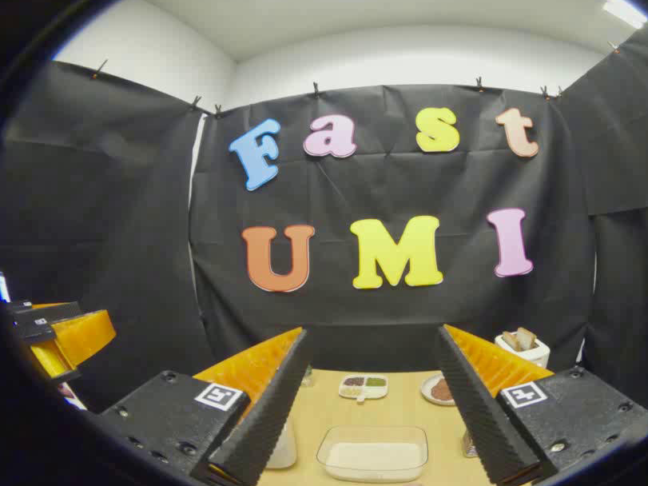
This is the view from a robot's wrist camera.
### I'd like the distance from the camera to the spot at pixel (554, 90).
The camera is 78.5 centimetres from the spot at pixel (554, 90).

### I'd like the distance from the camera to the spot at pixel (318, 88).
The camera is 111.6 centimetres from the spot at pixel (318, 88).

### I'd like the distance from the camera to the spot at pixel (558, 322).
The camera is 72.0 centimetres from the spot at pixel (558, 322).

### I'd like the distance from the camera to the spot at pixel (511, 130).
The camera is 87.5 centimetres from the spot at pixel (511, 130).

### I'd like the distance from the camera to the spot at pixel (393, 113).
The camera is 101.7 centimetres from the spot at pixel (393, 113).

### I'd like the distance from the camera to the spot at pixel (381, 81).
The camera is 111.3 centimetres from the spot at pixel (381, 81).

